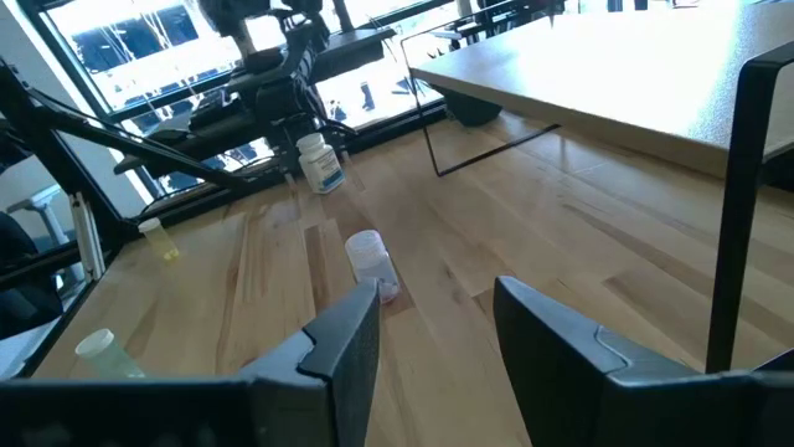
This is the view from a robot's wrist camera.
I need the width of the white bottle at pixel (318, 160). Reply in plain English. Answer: Edge to edge, the white bottle at pixel (318, 160) spans 5.4 cm.
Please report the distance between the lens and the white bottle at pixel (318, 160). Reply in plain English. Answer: From the viewpoint of this photo, the white bottle at pixel (318, 160) is 59.9 cm away.
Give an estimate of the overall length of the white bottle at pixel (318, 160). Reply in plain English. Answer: The longest measurement of the white bottle at pixel (318, 160) is around 8.7 cm.
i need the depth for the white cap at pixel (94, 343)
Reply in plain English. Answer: The white cap at pixel (94, 343) appears at a camera distance of 32.9 cm.
